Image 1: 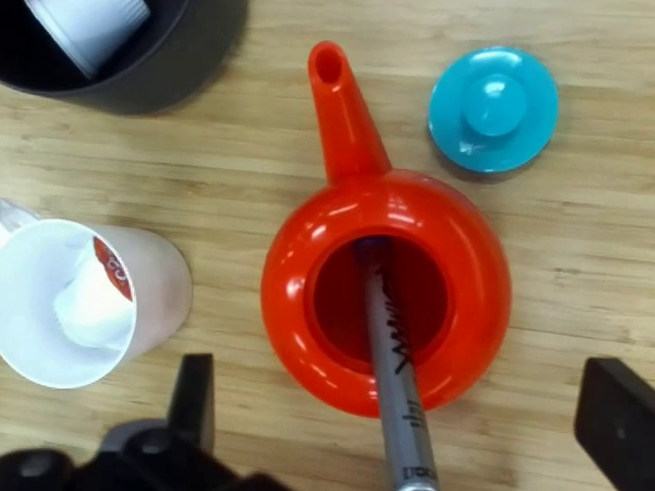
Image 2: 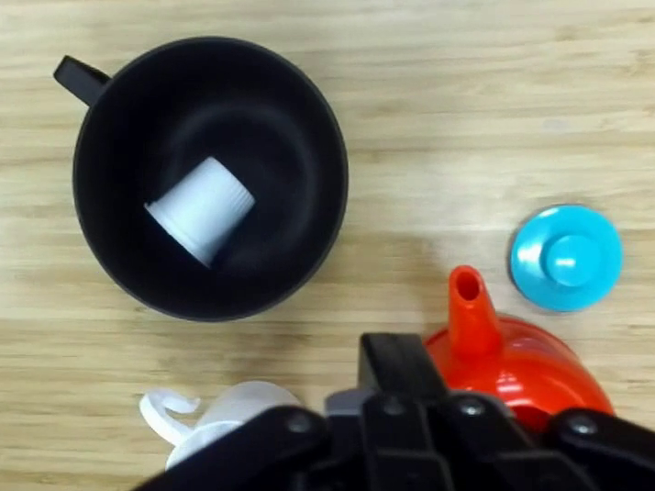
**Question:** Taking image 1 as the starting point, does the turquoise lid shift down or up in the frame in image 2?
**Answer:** down

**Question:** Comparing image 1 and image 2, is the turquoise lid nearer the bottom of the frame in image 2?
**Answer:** yes

